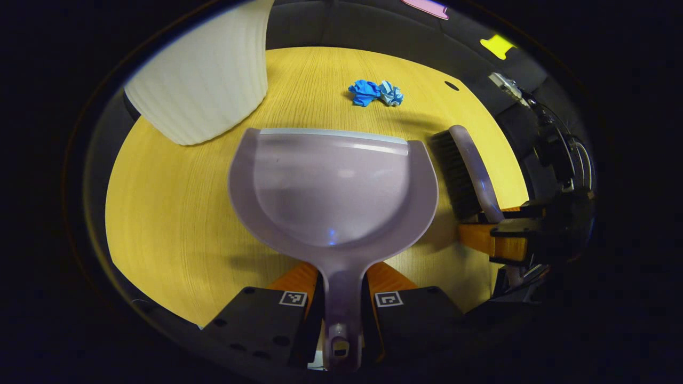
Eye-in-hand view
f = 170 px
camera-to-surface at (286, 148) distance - 0.170 m
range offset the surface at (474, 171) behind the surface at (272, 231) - 0.021 m
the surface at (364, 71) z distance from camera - 0.256 m
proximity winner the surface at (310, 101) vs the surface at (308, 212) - The surface at (308, 212)
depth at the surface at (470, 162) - 0.159 m
